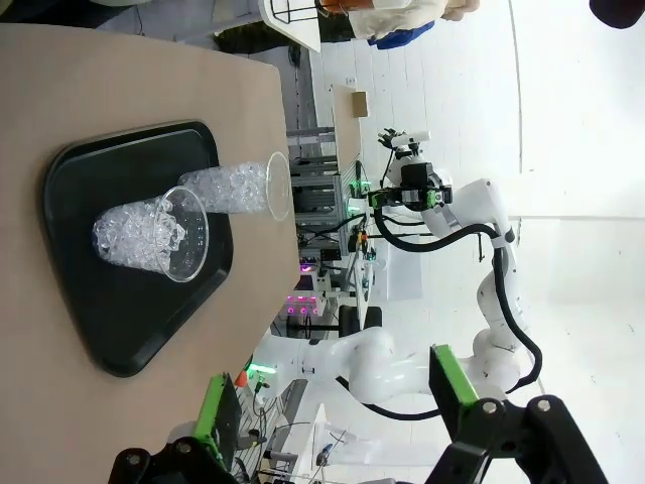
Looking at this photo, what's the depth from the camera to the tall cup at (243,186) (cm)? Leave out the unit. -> 44.5
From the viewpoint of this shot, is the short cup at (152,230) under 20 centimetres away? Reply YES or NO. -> NO
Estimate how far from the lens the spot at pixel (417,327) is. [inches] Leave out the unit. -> 176.8
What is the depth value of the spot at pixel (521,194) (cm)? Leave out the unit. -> 384.5
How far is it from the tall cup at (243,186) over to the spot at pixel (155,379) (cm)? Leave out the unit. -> 28.1
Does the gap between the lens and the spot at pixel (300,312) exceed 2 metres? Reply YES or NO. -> YES
